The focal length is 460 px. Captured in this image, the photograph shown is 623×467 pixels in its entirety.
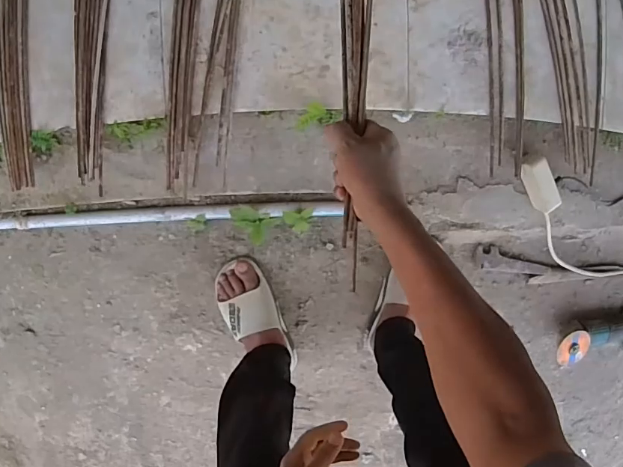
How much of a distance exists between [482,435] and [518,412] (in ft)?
0.12

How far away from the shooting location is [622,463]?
3.750 feet

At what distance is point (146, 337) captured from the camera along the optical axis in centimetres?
94.1

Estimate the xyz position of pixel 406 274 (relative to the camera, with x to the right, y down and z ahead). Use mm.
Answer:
(89, 38, 424)

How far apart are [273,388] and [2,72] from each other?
0.76m

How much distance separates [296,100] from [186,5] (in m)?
0.25

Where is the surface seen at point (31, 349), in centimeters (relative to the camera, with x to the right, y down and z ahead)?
(-68.3, 26.6, 94.2)

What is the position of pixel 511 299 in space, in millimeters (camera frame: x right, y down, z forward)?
(444, 138, 945)

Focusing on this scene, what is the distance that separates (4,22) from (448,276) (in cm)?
84.0

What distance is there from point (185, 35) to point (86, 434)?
1006mm

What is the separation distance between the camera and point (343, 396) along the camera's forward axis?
1009 millimetres

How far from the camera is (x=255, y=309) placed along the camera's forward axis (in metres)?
0.86

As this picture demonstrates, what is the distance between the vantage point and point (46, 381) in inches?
38.35

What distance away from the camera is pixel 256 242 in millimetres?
876

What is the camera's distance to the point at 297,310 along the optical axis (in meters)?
0.93

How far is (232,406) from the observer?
2.388ft

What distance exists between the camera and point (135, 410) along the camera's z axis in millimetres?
1018

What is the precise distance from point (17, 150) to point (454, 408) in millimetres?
816
